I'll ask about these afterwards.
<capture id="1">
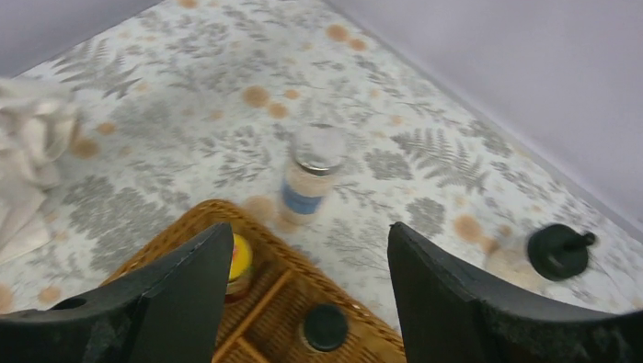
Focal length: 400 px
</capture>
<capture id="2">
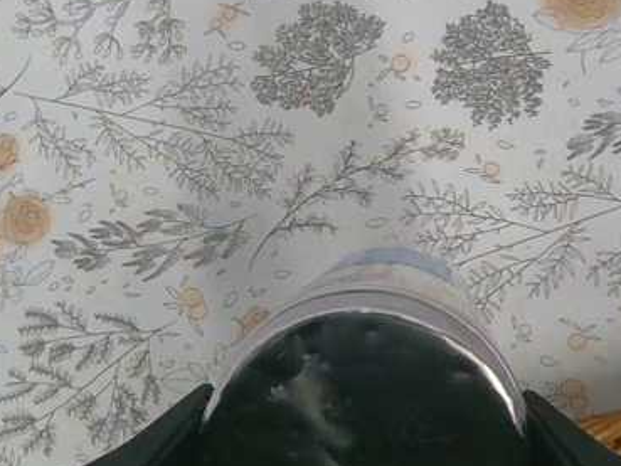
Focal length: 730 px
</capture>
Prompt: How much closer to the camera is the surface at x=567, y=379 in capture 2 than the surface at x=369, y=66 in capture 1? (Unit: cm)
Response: 31.7 cm

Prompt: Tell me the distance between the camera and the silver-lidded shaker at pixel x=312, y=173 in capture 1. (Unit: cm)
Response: 38.9 cm

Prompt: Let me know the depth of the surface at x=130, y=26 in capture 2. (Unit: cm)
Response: 41.4 cm

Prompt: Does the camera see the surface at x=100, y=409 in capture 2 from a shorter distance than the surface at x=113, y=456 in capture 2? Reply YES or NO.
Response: NO

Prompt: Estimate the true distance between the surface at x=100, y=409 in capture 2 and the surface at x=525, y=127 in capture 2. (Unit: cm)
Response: 27.1 cm

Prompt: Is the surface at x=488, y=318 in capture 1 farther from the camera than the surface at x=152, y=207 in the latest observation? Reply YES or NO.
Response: NO

